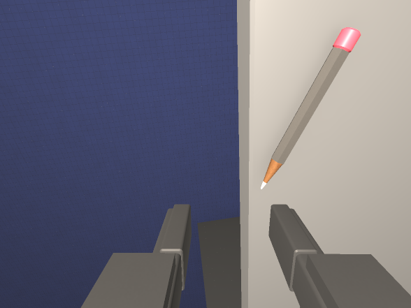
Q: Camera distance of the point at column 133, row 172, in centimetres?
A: Roughly 118.4 centimetres.
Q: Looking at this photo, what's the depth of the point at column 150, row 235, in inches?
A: That's 55.1 inches.
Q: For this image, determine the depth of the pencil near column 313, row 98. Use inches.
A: The camera is 4.7 inches from the pencil near column 313, row 98.
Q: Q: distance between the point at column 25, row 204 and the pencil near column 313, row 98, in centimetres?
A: They're about 152.4 centimetres apart.
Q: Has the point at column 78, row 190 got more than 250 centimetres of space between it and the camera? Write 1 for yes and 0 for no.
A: 0
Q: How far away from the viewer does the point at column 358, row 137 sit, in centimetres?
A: Maybe 14.3 centimetres.
